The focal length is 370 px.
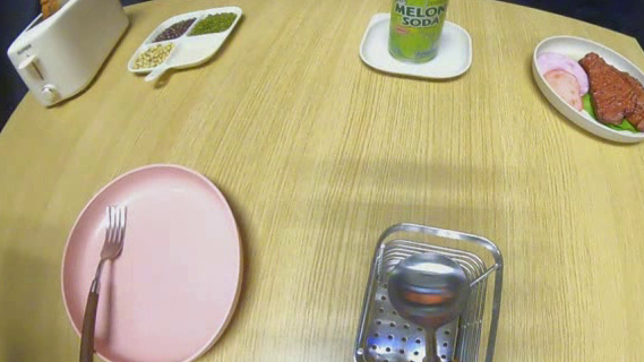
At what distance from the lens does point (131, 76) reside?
47.6 centimetres

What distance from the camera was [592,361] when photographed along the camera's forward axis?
205 mm

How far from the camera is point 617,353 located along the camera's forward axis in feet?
0.665

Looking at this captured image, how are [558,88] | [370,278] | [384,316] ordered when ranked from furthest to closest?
[558,88] > [370,278] > [384,316]

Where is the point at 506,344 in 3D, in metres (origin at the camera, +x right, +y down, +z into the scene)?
(0.134, 0.144, 0.231)

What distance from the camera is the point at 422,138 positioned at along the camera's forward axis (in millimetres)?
353

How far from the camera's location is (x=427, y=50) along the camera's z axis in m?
0.387

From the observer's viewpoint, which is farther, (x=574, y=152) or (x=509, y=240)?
(x=574, y=152)

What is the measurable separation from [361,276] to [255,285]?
0.088 metres

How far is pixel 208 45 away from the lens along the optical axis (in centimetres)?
45.9

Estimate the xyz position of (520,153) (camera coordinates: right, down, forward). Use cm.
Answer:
(19.3, -3.5, 32.9)

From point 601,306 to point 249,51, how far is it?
51.8 centimetres

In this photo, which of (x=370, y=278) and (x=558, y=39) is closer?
(x=370, y=278)

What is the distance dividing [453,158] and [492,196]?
57 mm

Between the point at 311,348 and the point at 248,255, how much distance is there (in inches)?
4.06

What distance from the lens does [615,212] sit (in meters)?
0.277

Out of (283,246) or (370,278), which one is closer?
(370,278)

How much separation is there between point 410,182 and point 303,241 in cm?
11.2

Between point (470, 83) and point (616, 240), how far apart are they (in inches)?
10.05

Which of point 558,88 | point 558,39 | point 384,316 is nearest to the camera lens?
point 384,316

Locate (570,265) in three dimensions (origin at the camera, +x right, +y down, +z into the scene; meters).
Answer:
(0.210, 0.082, 0.257)

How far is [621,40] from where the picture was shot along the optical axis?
1.430 feet

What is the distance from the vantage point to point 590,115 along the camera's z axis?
13.37 inches
